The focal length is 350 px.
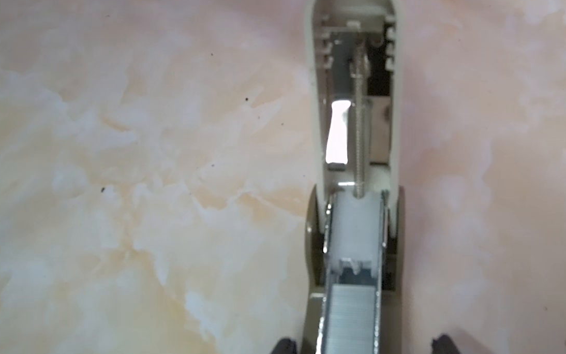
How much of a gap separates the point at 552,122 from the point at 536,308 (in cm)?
6.9

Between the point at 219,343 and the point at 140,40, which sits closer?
the point at 219,343

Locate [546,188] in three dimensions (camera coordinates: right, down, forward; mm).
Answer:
(93, 4, 106)

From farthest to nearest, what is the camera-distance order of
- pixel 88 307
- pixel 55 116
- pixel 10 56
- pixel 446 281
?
pixel 10 56, pixel 55 116, pixel 88 307, pixel 446 281

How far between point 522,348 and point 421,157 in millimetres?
65

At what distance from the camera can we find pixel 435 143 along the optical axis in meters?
0.125

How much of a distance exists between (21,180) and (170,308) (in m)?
0.083

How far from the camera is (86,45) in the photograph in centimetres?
19.4

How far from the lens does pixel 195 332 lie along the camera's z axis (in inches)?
4.55

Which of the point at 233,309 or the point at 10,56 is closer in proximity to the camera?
the point at 233,309

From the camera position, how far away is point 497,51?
0.138 meters

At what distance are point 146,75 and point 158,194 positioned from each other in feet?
0.200

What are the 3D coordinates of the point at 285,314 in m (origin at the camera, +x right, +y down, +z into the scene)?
(0.002, 0.039, 0.111)

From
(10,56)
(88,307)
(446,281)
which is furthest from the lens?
(10,56)

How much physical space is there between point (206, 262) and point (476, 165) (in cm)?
10.0

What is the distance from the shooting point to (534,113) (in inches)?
4.74

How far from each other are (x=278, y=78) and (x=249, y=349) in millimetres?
100

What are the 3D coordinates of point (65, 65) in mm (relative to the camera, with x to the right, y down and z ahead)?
(-98, -50, 189)

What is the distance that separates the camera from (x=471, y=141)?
122 millimetres

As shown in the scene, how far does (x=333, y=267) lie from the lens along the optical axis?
90mm

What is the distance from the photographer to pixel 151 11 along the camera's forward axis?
0.652 ft

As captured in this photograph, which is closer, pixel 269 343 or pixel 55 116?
pixel 269 343

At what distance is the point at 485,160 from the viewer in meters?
0.117
